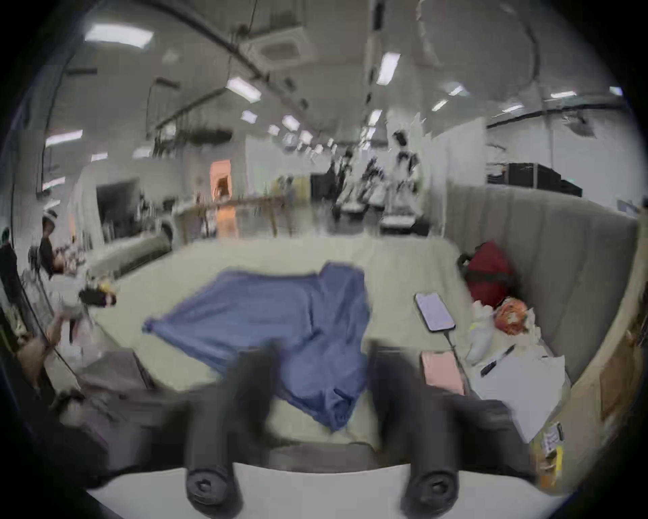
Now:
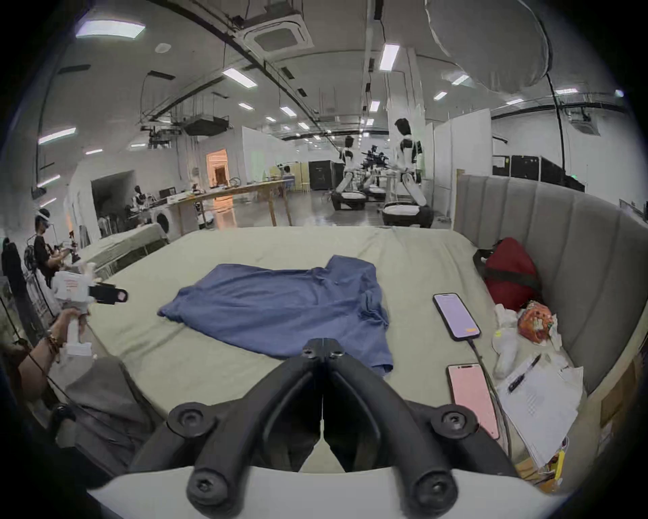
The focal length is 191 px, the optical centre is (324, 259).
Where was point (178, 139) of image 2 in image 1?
[182, 148]
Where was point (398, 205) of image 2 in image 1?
[395, 216]
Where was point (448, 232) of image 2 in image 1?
[437, 239]
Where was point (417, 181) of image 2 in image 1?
[414, 192]
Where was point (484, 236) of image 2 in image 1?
[469, 241]
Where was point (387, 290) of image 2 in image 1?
[373, 290]
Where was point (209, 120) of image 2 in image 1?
[213, 130]
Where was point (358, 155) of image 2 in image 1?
[358, 168]
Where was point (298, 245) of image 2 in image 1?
[296, 253]
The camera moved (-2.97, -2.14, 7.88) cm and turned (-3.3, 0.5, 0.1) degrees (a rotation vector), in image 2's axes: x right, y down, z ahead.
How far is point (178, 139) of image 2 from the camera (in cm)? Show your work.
In image 1: (182, 148)
Lens distortion: too large to triangulate
Estimated depth ≈ 521.3 cm
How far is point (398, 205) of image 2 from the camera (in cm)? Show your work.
In image 1: (395, 216)
Lens distortion: small
With the camera's turn undone = (395, 216) rotated by (3.3, -0.5, -0.1) degrees = (394, 204)
Shift in x = 394 - 398 = -4 px, too small to triangulate
Estimated depth ≈ 238.1 cm
